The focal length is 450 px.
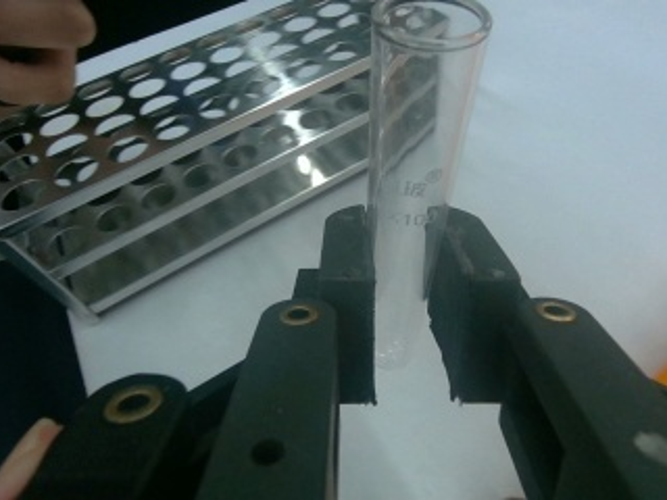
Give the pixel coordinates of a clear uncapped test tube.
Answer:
(415, 178)

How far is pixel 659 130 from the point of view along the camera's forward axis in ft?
0.841

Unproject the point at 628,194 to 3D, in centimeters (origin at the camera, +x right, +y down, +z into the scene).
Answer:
(15.8, -3.0, 23.0)

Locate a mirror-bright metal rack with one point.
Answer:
[165,157]

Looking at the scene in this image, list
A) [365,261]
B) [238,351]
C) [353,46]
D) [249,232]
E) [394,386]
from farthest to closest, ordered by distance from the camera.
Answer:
[249,232] > [353,46] > [238,351] > [394,386] > [365,261]

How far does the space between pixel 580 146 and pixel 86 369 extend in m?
0.294

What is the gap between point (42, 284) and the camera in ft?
0.711

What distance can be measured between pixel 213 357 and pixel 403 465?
0.100 meters

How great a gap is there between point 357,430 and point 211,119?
0.500 ft

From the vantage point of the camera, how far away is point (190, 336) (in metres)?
0.227

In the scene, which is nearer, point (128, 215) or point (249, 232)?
point (128, 215)

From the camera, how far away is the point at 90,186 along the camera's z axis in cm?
20.0

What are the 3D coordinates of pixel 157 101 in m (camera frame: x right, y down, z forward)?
(-0.088, -0.076, 0.235)

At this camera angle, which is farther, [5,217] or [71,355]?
[71,355]

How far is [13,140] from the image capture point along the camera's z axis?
237 millimetres

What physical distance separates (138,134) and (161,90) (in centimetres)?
3.6

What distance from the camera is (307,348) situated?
6.5 centimetres

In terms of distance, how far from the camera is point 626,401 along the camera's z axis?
0.051 meters

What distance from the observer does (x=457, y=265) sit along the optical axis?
0.080 metres
